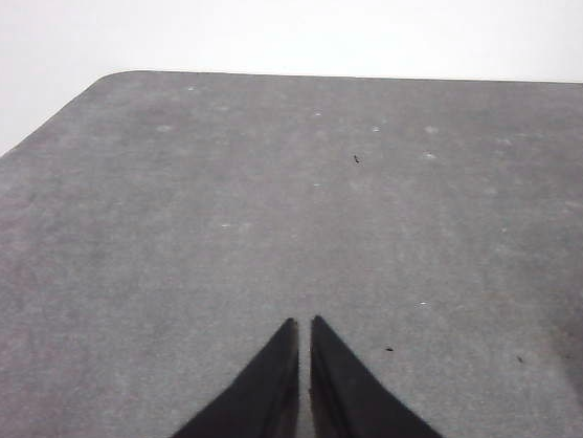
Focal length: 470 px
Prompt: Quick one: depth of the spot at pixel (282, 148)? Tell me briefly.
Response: The spot at pixel (282, 148) sits about 497 mm away.

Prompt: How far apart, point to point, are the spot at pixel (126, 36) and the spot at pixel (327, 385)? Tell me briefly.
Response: 697 mm

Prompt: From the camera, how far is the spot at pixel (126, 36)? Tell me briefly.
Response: I'd say 677 mm.

